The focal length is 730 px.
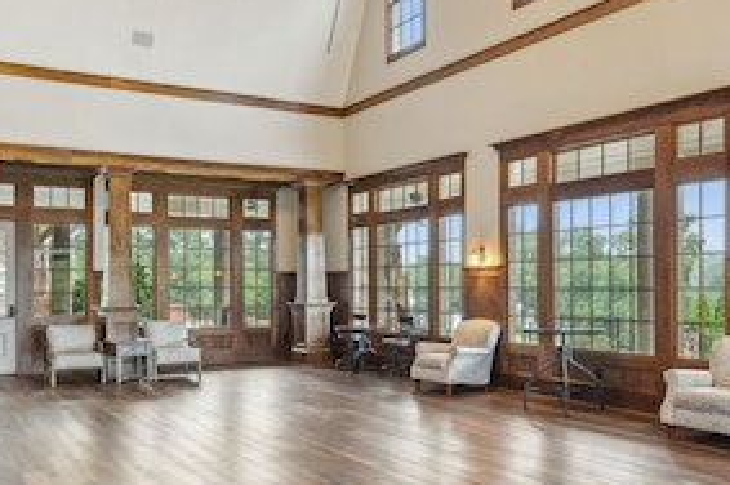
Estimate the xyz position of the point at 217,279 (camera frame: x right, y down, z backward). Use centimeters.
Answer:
(-247, 65, -1214)

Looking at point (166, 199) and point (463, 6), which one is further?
point (166, 199)

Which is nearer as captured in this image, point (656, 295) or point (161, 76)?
point (656, 295)

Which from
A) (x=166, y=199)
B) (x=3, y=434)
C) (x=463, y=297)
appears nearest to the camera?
(x=3, y=434)

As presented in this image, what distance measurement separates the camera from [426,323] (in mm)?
10140

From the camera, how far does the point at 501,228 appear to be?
8.83 metres

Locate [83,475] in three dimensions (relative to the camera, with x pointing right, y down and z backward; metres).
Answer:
(-1.87, 1.56, -4.74)

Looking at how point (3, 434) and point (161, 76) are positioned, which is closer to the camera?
point (3, 434)

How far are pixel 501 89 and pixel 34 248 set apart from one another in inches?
274

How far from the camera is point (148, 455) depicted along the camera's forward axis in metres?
5.33

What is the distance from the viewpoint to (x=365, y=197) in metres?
11.7

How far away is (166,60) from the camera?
10.5 metres

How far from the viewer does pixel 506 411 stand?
7.21m

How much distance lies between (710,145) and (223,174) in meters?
7.12

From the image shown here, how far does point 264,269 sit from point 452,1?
5.40 m

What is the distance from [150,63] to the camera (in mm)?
10447

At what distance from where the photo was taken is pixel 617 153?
24.4ft

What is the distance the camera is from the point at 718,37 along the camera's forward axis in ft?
21.3

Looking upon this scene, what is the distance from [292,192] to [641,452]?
8382 mm

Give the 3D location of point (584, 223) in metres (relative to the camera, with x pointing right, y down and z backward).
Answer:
(2.34, -0.19, -7.82)

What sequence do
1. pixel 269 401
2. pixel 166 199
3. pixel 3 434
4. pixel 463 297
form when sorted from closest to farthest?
1. pixel 3 434
2. pixel 269 401
3. pixel 463 297
4. pixel 166 199

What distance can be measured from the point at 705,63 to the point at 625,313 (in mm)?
2431

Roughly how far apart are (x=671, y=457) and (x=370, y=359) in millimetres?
6215
